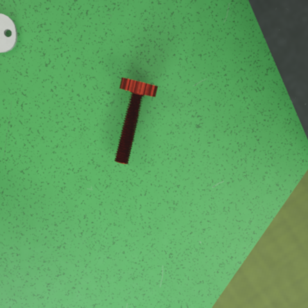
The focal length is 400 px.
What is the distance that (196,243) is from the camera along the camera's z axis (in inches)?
9.30

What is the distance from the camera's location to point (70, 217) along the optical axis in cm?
22.8

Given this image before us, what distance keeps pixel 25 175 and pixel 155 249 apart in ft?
0.277

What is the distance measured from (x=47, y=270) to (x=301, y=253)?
151 millimetres

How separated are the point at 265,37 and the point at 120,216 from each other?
0.416 feet

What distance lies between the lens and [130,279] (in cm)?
23.7

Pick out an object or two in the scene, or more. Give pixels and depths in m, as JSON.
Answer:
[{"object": "bolt", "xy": [131, 115], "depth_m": 0.208}]

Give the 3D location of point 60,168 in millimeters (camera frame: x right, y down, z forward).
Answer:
(-51, 8, 222)

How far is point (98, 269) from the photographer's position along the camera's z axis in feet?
0.770

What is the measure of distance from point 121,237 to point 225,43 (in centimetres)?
12.3

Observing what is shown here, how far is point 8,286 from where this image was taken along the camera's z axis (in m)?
0.232

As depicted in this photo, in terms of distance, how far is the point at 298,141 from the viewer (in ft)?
0.753

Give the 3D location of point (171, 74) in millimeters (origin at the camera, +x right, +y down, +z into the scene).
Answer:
(9, -43, 217)

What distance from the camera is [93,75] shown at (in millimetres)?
214

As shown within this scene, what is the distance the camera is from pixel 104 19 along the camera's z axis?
210mm
